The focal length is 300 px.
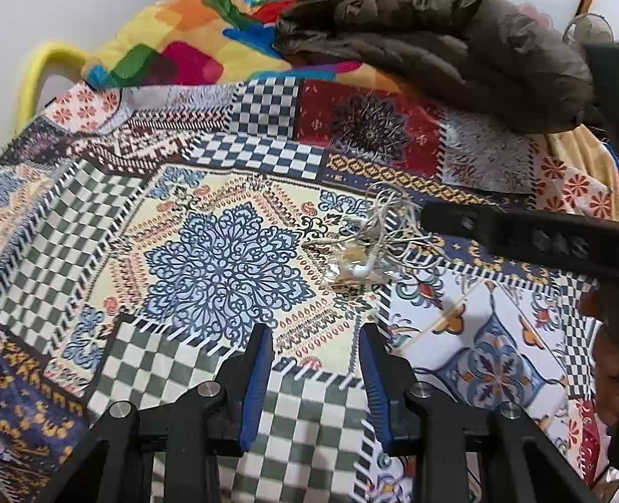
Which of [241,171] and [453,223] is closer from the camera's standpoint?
[453,223]

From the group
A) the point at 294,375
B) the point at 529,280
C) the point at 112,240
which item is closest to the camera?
the point at 294,375

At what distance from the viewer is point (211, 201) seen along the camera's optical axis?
0.887ft

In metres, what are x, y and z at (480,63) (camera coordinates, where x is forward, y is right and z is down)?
(0.290, 0.220, -0.245)

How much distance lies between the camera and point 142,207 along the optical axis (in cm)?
25.9

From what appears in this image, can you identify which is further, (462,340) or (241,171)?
(241,171)

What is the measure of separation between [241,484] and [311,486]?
0.043 metres

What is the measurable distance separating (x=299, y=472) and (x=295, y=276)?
0.467 feet

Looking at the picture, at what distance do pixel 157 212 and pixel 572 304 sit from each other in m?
0.451

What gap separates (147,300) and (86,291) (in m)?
0.063

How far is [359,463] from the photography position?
15.5 cm

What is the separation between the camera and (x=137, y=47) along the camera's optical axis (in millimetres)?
427

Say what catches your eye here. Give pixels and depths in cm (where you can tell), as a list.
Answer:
- thin stick (435, 328): 21.6 cm
- brown jacket (439, 52): 31.4 cm
- bed (46, 245)
- crumpled clear wrapper (356, 267)

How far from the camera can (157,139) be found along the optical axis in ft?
1.067

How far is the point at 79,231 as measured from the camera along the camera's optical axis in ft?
0.768

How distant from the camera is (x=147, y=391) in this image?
165 millimetres

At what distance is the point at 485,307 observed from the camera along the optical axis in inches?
9.08

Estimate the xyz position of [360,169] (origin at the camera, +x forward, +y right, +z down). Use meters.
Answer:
(0.313, 0.054, -0.088)
